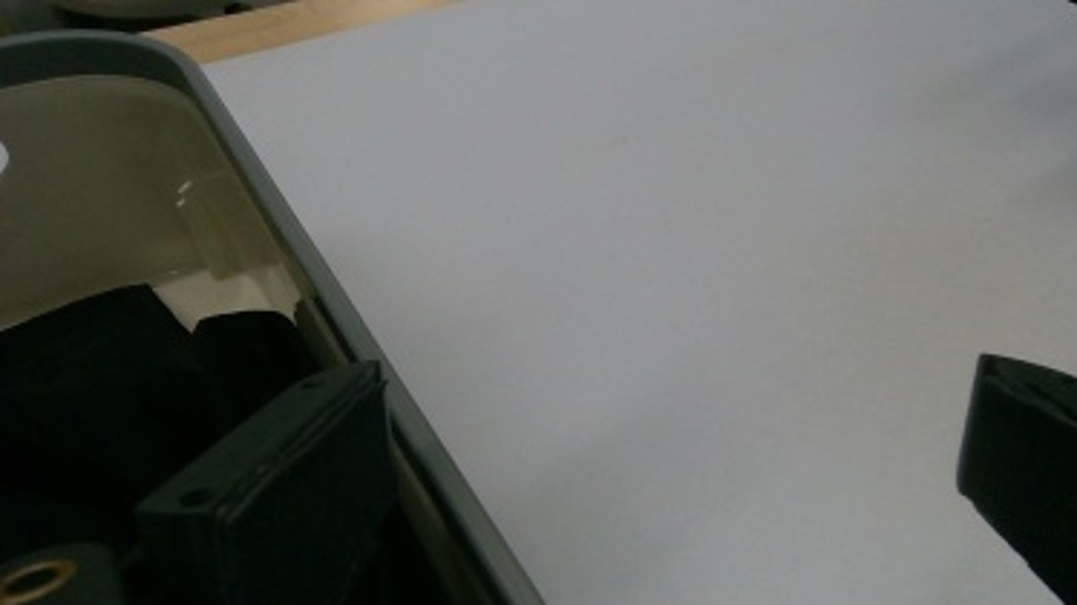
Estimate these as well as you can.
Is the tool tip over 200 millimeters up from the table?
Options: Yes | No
No

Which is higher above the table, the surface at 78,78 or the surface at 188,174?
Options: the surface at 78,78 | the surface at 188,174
the surface at 78,78

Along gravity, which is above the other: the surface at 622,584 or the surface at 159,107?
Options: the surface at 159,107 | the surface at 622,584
the surface at 159,107

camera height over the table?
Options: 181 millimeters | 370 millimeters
181 millimeters

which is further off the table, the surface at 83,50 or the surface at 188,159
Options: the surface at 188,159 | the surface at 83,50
the surface at 83,50

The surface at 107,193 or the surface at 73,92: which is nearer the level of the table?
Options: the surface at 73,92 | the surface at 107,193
the surface at 107,193

